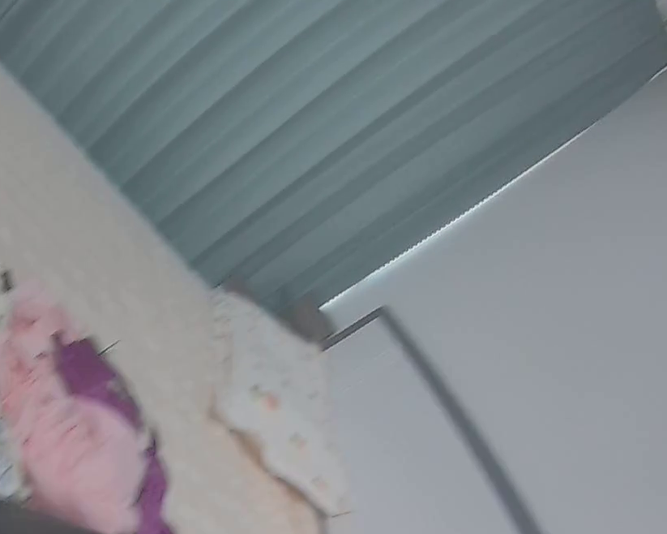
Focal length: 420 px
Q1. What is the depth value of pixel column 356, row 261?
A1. I'd say 1882 mm.

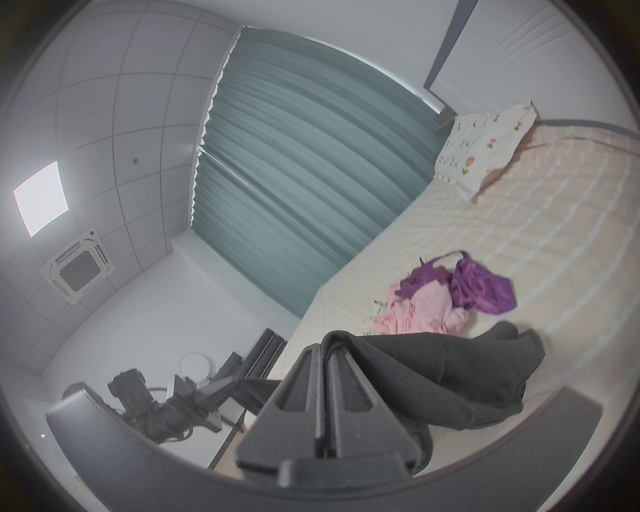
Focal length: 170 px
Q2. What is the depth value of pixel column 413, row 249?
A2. I'd say 695 mm.

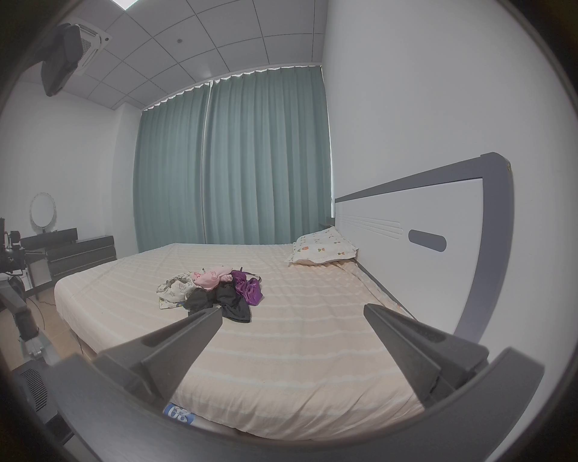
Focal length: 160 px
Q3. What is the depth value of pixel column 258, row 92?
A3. I'd say 1711 mm.

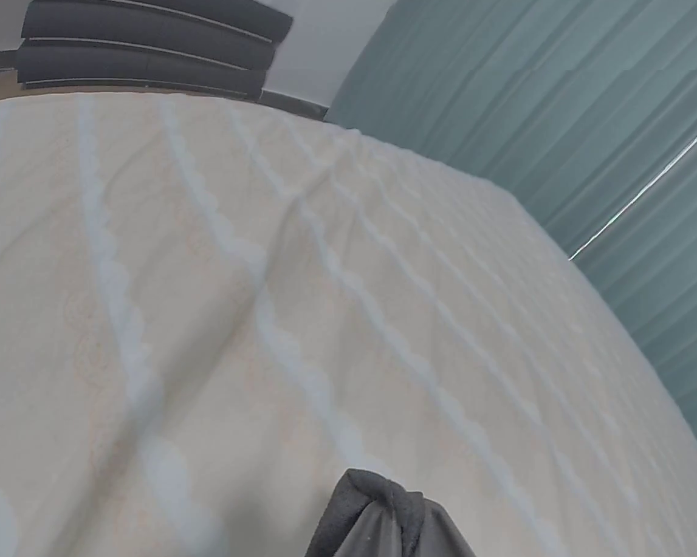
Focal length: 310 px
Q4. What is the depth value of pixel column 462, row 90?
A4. I'd say 1396 mm.

